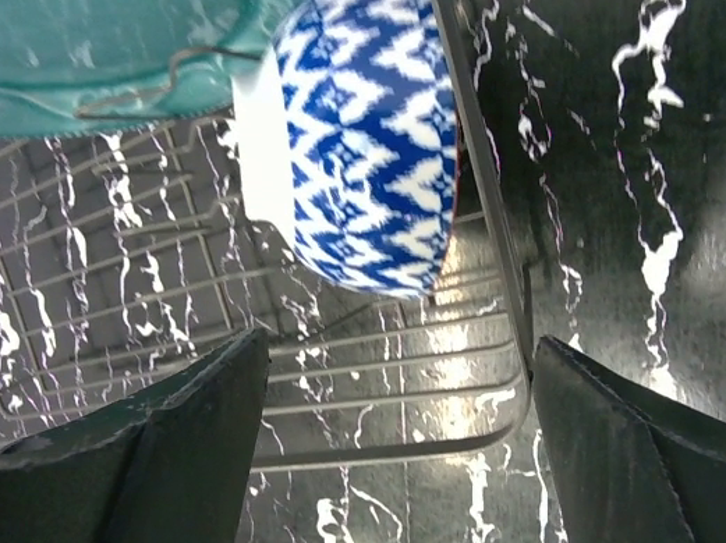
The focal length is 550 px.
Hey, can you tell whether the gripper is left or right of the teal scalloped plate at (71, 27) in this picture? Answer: right
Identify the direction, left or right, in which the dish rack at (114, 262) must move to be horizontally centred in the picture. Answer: right
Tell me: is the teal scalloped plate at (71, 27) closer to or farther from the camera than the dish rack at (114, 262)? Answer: closer
